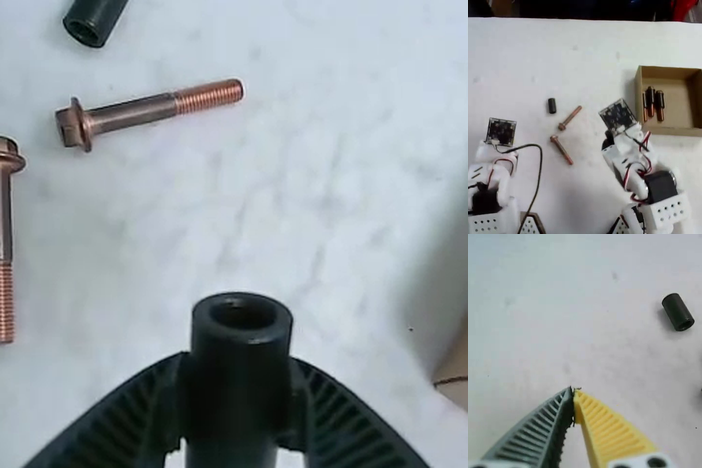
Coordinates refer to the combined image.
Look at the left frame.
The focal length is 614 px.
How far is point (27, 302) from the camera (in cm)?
22.3
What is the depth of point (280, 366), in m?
0.12
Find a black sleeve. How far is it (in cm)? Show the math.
Location: (240, 355)
Edge pixels: (176, 385), (293, 402)
Apparent size = √((293 − 176)² + (402 − 385)²) = 118 px
Real size ≈ 2.4 cm
Distance from the camera = focal length × real size ÷ apparent size = 614 × 2.4 ÷ 118 = 12.5 cm
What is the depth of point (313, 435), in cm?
10.5
